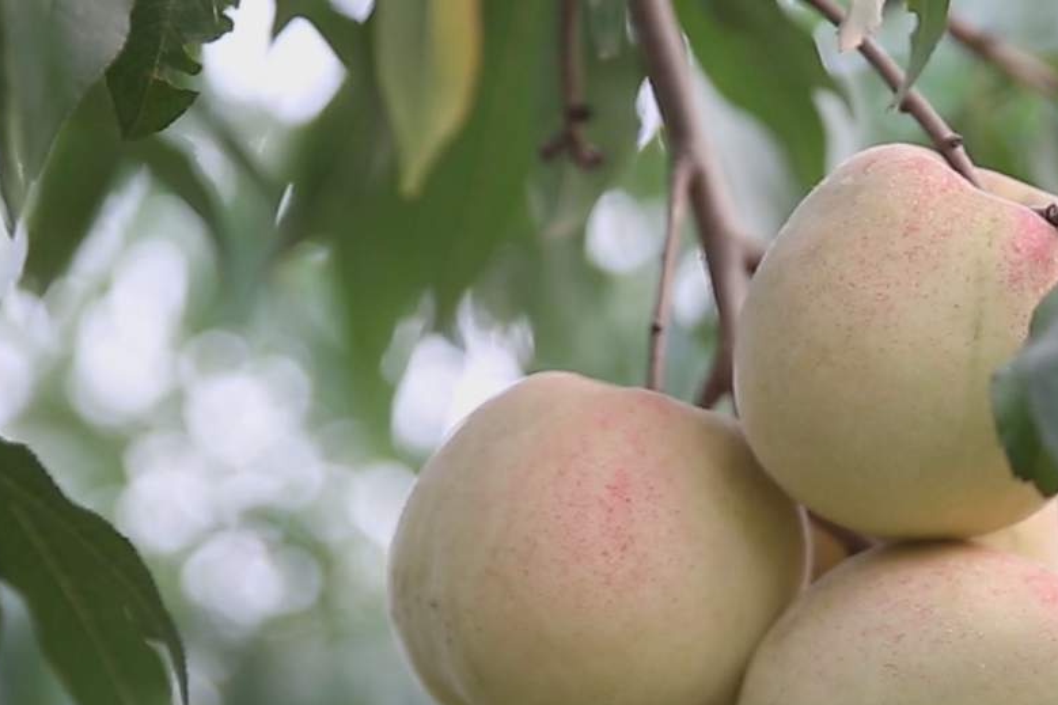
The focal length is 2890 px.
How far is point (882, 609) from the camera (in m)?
0.52
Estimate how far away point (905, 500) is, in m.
0.52
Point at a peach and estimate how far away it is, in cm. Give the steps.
Location: (592, 567)
Opposite edges: (390, 609), (804, 526)
Span in pixels = sqrt((804 - 390)**2 + (609 - 526)**2) = 422 px
True span ~ 7.9 cm
Depth = focal length * true span / span in pixels = 2890 * 7.9 / 422 = 54.1 cm
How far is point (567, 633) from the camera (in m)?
0.53
